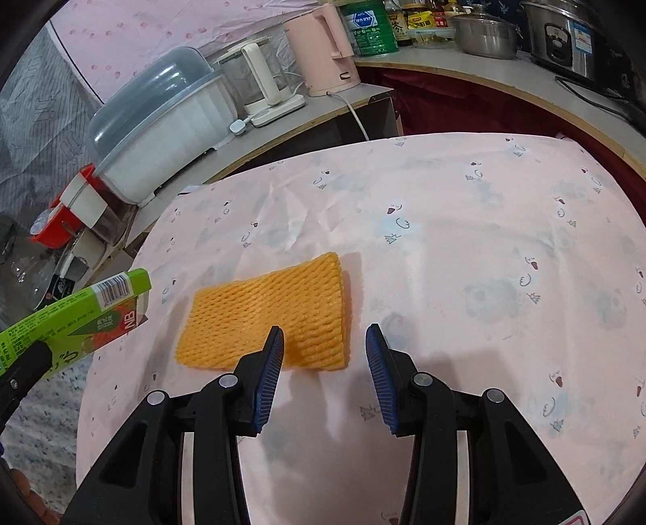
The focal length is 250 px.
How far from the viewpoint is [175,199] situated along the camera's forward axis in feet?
1.315

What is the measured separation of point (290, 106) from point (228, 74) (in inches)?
7.71

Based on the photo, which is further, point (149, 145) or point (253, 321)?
point (149, 145)

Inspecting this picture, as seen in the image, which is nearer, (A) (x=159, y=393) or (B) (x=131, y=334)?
(A) (x=159, y=393)

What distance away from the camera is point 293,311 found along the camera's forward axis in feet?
0.472

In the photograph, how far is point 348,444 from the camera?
4.21 inches

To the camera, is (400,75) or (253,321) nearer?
(253,321)

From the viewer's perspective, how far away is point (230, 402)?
72 mm

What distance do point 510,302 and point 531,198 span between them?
10.0 cm

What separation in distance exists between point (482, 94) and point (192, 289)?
52.5cm

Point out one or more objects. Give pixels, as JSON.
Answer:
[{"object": "orange foam net", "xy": [271, 315]}]

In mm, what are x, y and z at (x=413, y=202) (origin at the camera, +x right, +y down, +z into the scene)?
(70, -54, 183)

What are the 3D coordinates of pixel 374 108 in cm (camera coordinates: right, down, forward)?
(10.9, -36.1, 46.1)

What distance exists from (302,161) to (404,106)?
1.596ft

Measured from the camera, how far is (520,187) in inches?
5.99

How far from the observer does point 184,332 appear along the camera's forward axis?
0.171 m

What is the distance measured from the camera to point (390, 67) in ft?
1.382

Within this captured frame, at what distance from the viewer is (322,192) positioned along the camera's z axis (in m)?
0.228
